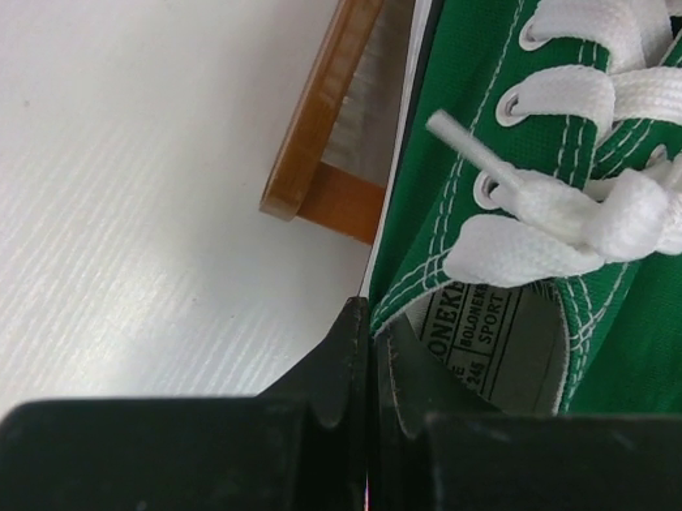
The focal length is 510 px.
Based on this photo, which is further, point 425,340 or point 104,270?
point 104,270

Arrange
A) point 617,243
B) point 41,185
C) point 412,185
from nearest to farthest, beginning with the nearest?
point 617,243 < point 412,185 < point 41,185

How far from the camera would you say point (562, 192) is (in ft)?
0.323

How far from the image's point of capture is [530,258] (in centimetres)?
9.9

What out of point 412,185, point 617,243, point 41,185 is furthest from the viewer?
point 41,185

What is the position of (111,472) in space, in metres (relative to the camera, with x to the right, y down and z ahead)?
(-0.014, 0.013, 0.032)

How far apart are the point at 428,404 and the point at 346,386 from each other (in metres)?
0.015

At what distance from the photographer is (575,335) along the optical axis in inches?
4.24

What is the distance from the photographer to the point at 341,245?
196mm

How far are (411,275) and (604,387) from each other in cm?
6.7

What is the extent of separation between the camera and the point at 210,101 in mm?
182

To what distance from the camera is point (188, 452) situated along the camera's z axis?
0.033 m

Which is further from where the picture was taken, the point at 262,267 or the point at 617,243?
the point at 262,267

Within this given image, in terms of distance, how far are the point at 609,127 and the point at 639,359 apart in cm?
6.9

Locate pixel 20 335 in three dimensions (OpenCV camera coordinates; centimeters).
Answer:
(-10.9, 2.7, 17.9)

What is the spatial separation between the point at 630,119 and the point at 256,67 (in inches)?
5.01

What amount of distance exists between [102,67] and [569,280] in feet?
0.531

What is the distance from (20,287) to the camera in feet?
0.582

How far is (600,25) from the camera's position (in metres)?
0.105

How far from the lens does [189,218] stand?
0.185 meters

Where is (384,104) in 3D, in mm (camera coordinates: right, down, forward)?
(16, -57, 190)

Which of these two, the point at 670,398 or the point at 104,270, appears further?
the point at 104,270

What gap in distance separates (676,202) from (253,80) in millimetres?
141
